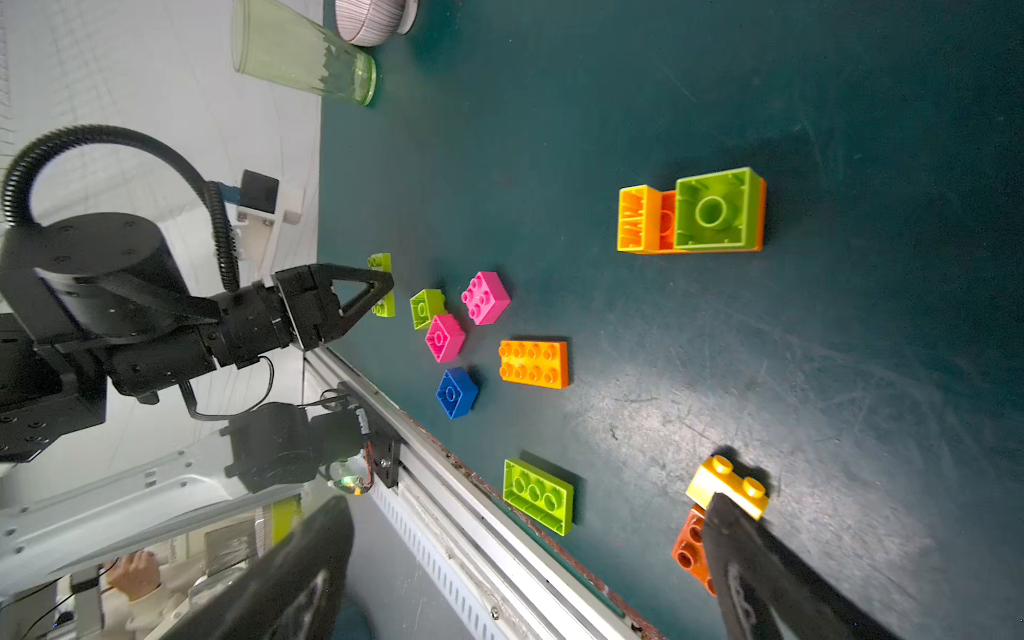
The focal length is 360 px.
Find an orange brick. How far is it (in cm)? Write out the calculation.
Location: (535, 363)
Edge pixels: (533, 385), (534, 342)
Size in the image = √((534 − 533)² + (385 − 342)²) = 43 px
Physical size ≈ 3.1 cm
Distance from the camera = focal length × physical size / size in the image = 360 × 3.1 / 43 = 26.0 cm
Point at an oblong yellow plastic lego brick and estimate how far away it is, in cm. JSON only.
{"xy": [716, 478], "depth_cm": 18.6}
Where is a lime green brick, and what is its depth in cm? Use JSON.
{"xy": [428, 301], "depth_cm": 36.7}
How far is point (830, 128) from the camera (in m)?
0.164
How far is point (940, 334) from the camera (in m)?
0.142
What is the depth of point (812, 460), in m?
0.170
